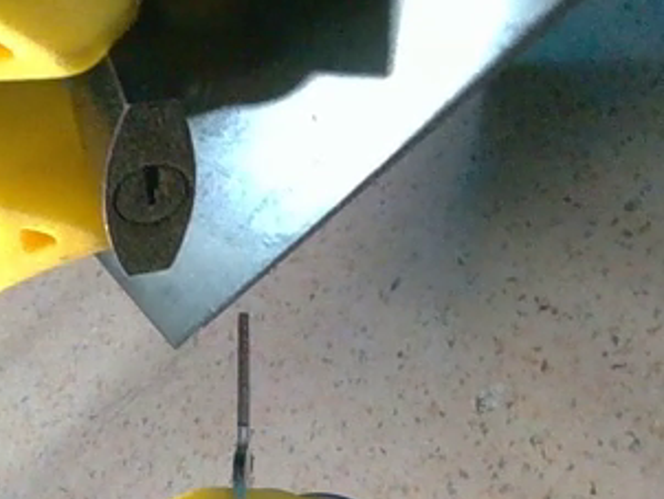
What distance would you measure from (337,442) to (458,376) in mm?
49

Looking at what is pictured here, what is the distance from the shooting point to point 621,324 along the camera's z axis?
0.247 m

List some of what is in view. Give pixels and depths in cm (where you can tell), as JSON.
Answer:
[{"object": "padlock", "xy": [148, 190], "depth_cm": 12.0}, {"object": "speckled table", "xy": [647, 341], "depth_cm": 24.0}, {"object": "key", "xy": [242, 394]}]

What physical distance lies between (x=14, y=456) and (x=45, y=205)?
345 mm

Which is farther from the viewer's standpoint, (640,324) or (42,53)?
(640,324)

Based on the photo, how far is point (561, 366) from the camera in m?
0.253

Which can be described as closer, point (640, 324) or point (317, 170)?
point (317, 170)

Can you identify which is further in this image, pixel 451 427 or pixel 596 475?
pixel 451 427

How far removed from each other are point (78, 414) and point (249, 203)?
0.940 feet

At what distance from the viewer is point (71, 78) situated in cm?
12.6

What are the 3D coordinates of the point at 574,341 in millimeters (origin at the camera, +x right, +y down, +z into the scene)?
(68, 26, 254)

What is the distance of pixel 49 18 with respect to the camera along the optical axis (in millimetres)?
113

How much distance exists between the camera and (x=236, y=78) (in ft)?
0.486

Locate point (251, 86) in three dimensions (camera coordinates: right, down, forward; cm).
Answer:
(-1.4, -2.8, 14.7)

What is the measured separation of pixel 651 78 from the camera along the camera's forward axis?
0.932 feet

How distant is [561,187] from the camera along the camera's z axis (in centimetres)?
28.6

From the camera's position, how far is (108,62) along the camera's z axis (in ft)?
0.376

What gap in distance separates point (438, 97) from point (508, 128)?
0.196 m
